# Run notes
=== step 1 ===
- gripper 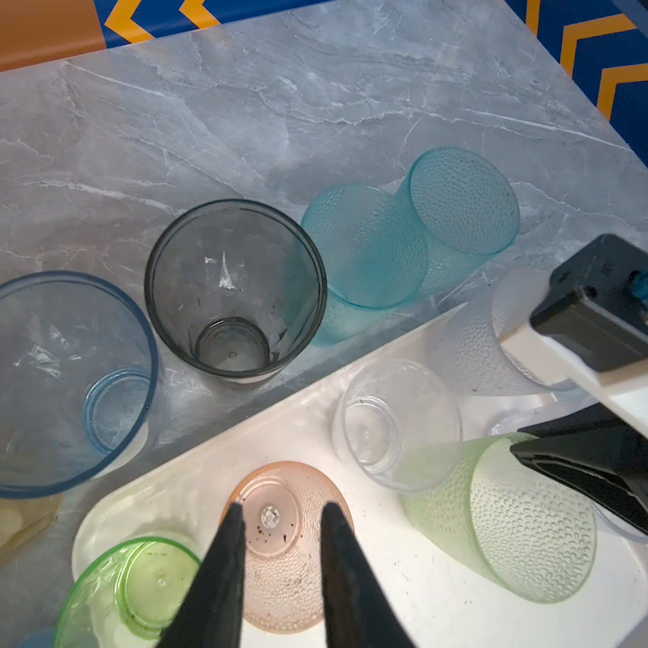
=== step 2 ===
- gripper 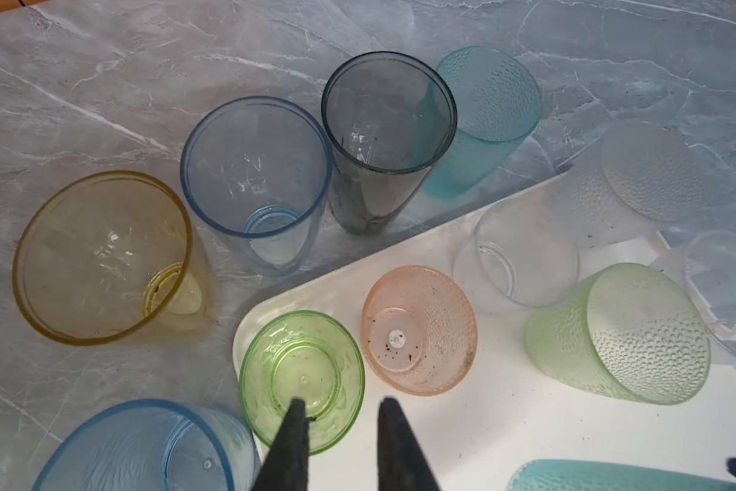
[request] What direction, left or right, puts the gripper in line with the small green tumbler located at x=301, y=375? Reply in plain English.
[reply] Going by the photo, left.
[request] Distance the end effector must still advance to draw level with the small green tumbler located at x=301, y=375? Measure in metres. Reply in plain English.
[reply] The small green tumbler located at x=301, y=375: 0.154 m.
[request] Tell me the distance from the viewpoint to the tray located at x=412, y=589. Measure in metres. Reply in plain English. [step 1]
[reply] Close to 0.262 m.
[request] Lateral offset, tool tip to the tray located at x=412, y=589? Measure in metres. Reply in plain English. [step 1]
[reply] 0.094 m right, more or less.
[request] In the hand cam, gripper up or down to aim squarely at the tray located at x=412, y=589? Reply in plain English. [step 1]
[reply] The gripper should go down.
